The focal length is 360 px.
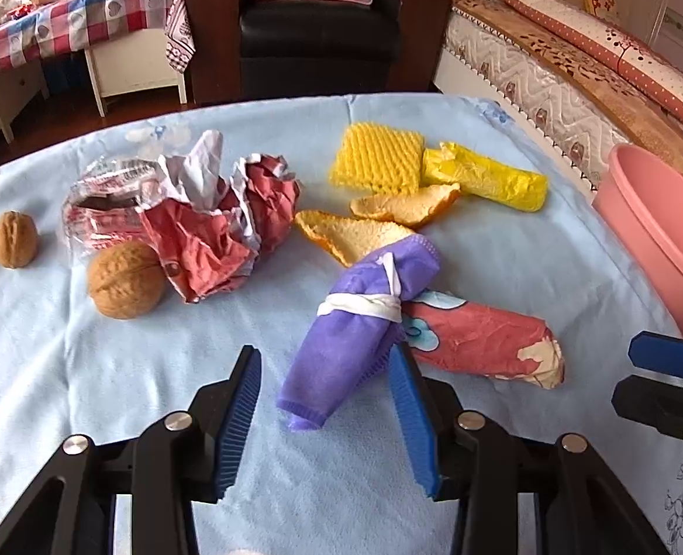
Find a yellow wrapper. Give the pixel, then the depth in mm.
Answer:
[487,176], 215 mm

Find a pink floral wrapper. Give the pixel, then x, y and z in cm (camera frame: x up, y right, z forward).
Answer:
[482,338], at (-2.7, 6.2, 14.9)

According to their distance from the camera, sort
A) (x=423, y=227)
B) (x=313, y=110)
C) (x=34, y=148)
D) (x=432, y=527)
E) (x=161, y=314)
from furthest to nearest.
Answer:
(x=34, y=148) → (x=313, y=110) → (x=423, y=227) → (x=161, y=314) → (x=432, y=527)

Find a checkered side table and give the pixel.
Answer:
(55, 27)

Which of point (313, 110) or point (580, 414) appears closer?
point (580, 414)

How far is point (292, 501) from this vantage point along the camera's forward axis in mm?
120

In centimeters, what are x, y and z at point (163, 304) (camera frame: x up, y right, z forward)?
(-1.4, -8.7, 16.2)

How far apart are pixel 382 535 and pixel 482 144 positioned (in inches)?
11.27

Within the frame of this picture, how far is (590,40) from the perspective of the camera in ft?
2.312

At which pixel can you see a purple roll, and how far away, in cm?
(353, 338), 13.5 cm

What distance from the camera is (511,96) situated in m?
0.856

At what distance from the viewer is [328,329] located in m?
0.138

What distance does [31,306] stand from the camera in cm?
14.5

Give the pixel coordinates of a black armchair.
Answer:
(318, 9)

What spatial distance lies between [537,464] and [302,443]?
0.310 feet

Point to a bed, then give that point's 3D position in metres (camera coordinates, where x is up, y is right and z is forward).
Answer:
[587,68], at (0.504, 0.619, 0.621)

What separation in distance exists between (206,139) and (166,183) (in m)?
0.034

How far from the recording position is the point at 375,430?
0.142 metres

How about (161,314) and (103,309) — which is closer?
(103,309)

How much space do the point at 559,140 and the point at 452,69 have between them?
1.936 ft

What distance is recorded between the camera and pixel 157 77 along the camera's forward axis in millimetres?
1069

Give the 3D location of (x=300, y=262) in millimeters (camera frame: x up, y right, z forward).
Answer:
(8, -22, 189)

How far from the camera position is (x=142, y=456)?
6.2 cm
